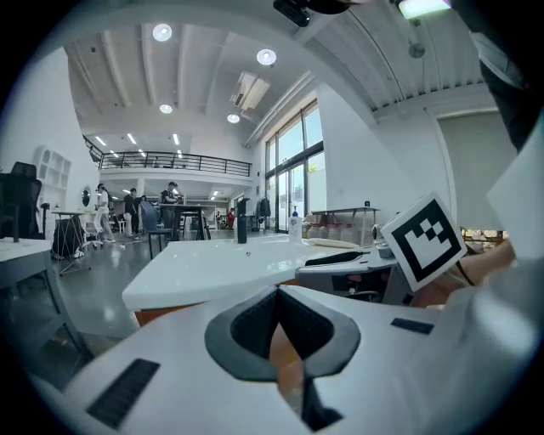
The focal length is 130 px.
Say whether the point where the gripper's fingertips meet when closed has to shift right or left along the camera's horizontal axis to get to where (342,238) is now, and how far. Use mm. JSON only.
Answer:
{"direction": "right", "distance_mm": 1079}

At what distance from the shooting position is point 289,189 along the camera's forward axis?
14.313 ft

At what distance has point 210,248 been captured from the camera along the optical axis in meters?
0.413

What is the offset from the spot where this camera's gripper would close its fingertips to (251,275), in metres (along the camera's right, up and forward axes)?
(-0.050, -0.050, 0.117)

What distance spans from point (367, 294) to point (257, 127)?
250.54 inches

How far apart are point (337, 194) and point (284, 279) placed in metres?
2.766

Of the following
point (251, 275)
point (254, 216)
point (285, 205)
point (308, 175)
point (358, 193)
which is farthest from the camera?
point (254, 216)

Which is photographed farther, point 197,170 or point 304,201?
point 197,170

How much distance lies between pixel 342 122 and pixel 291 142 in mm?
2269

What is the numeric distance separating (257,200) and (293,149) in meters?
2.733

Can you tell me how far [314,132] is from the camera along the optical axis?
10.799ft

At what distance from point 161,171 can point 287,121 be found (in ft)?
18.313

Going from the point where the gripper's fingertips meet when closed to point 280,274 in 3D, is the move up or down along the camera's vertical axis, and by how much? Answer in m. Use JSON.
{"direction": "down", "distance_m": 0.055}

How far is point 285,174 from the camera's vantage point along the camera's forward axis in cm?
457.3

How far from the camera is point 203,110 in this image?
15.552 feet

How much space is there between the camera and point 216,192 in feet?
21.087

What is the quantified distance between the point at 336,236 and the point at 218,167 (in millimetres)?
5950

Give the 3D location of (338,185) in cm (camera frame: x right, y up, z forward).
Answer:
(138.5, 74.9, 251.8)

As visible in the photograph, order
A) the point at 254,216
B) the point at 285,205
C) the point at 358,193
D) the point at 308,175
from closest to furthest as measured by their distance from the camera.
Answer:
the point at 358,193 → the point at 308,175 → the point at 285,205 → the point at 254,216

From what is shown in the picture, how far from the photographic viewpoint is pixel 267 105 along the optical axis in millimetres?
4129

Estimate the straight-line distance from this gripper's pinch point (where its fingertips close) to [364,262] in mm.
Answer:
96

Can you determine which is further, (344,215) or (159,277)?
(344,215)

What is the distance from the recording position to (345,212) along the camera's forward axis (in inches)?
90.88

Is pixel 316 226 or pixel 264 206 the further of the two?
pixel 264 206

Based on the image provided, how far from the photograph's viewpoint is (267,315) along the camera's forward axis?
86 millimetres

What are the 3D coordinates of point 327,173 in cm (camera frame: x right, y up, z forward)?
(124.1, 108.4, 273.2)

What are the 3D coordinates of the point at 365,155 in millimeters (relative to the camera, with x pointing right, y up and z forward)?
(1732, 1222, 1958)
